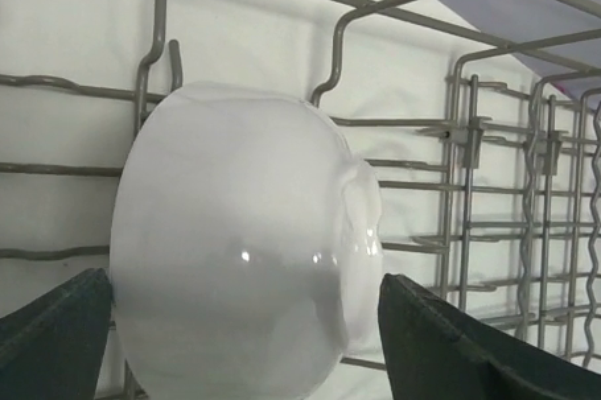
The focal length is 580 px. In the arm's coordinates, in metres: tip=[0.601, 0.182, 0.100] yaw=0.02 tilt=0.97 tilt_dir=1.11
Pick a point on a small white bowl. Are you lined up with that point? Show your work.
Small white bowl: pixel (248, 255)
Going straight down, the gripper lands at: (243, 284)
Gap right in the picture ≈ -0.004 m
Gap up in the picture ≈ 0.009 m
Picture right, in the arm's axes = (cos(yaw), sin(yaw)) = (cos(0.02), sin(0.02)) = (1.000, 0.020)
Picture up, in the arm's axes = (-sin(yaw), cos(yaw)) = (-0.020, 1.000)
Move = gap right × picture right + gap up × picture up = -0.004 × (1.000, 0.020) + 0.009 × (-0.020, 1.000) = (-0.004, 0.009) m
Target = tip + move = (0.601, 0.182) + (-0.004, 0.009) = (0.597, 0.191) m
Length of the move = √((-0.004)² + 0.009²) = 0.010 m
Lined up (within 0.02 m)? 0.010 < 0.02, so yes
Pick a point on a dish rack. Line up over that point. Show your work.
Dish rack: pixel (525, 128)
Going straight down, the gripper lands at: (243, 284)
Gap right in the picture ≈ 0.261 m
Gap up in the picture ≈ 0.062 m
Picture right, in the arm's axes = (cos(yaw), sin(yaw)) = (cos(0.02), sin(0.02)) = (1.000, 0.020)
Picture up, in the arm's axes = (-sin(yaw), cos(yaw)) = (-0.020, 1.000)
Move = gap right × picture right + gap up × picture up = 0.261 × (1.000, 0.020) + 0.062 × (-0.020, 1.000) = (0.260, 0.067) m
Target = tip + move = (0.601, 0.182) + (0.260, 0.067) = (0.861, 0.249) m
Length of the move = √(0.260² + 0.067²) = 0.268 m
Lined up already (within 0.02 m)? 0.268 ≥ 0.02, so no
